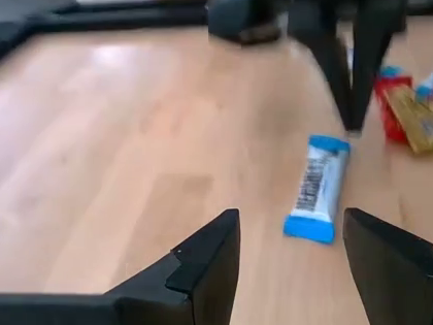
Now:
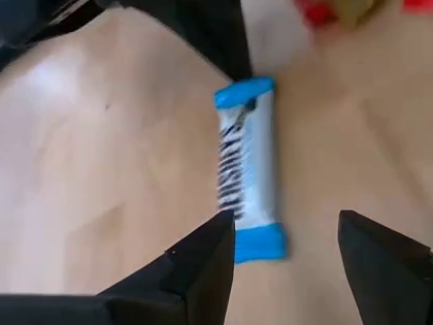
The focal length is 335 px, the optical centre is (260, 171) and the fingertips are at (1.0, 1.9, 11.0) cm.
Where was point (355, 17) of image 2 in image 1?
[418, 148]
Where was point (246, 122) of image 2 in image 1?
[329, 161]
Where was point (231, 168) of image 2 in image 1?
[312, 181]
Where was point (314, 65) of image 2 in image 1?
[381, 161]
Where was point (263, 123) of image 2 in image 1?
[338, 171]
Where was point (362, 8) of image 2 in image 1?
[424, 146]
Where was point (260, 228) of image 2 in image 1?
[321, 222]
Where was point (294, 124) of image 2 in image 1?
[354, 187]
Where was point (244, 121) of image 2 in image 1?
[328, 160]
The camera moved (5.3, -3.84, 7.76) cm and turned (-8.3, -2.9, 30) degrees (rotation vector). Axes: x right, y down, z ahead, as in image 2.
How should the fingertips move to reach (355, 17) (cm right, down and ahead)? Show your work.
In image 1: (418, 148)
Lens distortion: small
With the camera's turn undone = (418, 148) rotated by (8.3, 2.9, -30) degrees = (397, 13)
Shift in x = 397 - 355 = 42 px
Pixels from centre = 397 - 260 = 137 px
Depth = (focal length * move right - pixels from centre * move ahead) / shift = (335 * 5.3 - 137 * 7.76) / 42 = (1775.5 - 1063.12) / 42 = 712.38 / 42 = 17.0 cm
Right of the camera = (x - centre x) * depth / focal length = (355 - 260) * 17.0 / 335 = 4.8 cm
Down from the camera = (y - centre y) * depth / focal length = (17 - 171) * 17.0 / 335 = -7.8 cm
Offset = (right, down, depth) - fingertips = (4.8, -7.8, 17.0) - (1.0, 1.9, 11.0) = (3.8, -9.7, 6.0) cm
Would the fingertips close on that exact spot? no
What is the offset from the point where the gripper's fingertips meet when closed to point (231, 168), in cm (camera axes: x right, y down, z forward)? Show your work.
In image 1: (312, 181)
Lens distortion: small
With the camera's turn undone = (312, 181) rotated by (8.3, 2.9, -30) degrees = (315, 102)
Shift in x = 315 - 231 = 84 px
Pixels from centre = 315 - 260 = 55 px
Depth = (focal length * move right - pixels from centre * move ahead) / shift = (335 * 5.3 - 55 * 7.76) / 84 = (1775.5 - 426.8) / 84 = 1348.7 / 84 = 16.1 cm
Right of the camera = (x - centre x) * depth / focal length = (231 - 260) * 16.1 / 335 = -1.4 cm
Down from the camera = (y - centre y) * depth / focal length = (168 - 171) * 16.1 / 335 = -0.1 cm
Offset = (right, down, depth) - fingertips = (-1.4, -0.1, 16.1) - (1.0, 1.9, 11.0) = (-2.4, -2.0, 5.1) cm
Would the fingertips close on that exact spot? no
